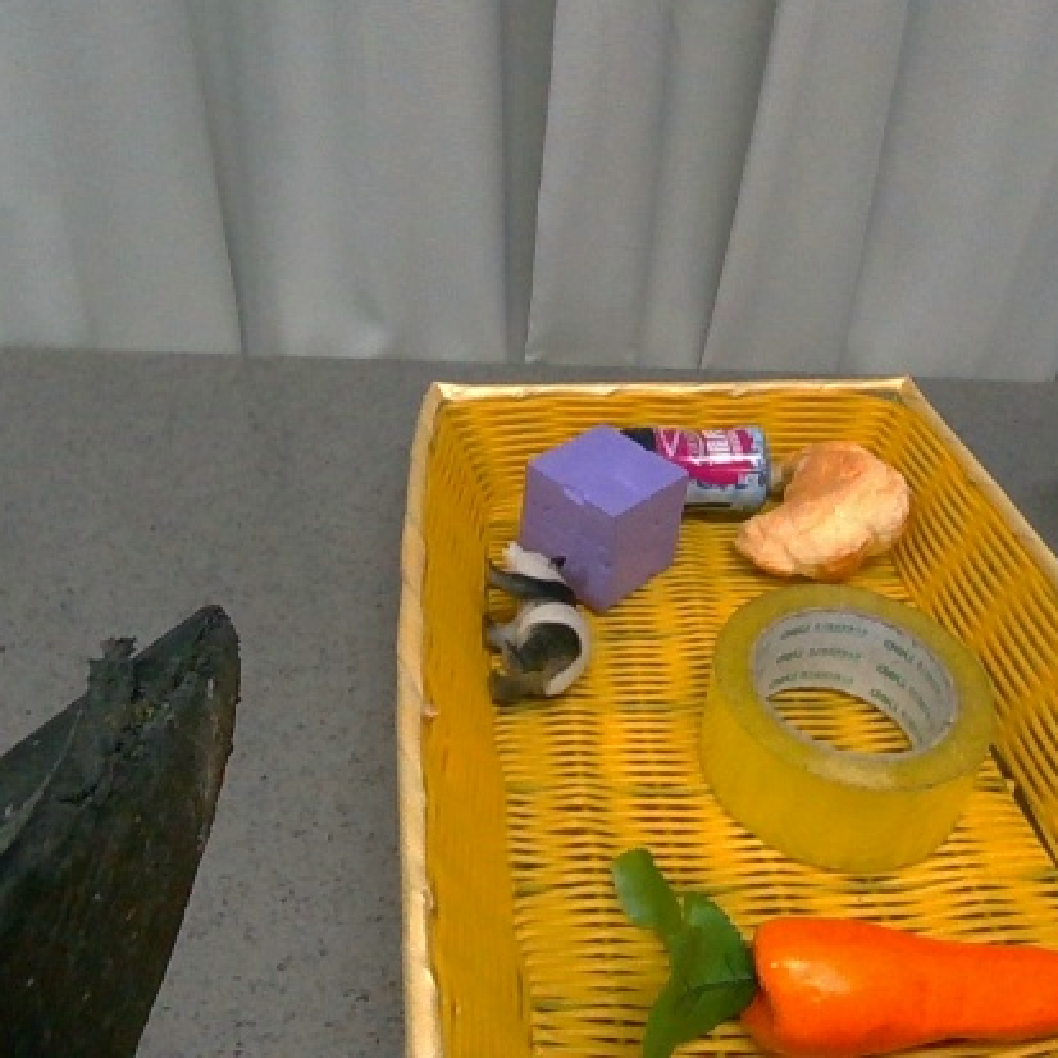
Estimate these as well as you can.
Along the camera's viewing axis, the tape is 0.367 m out.
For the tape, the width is 0.099 m.
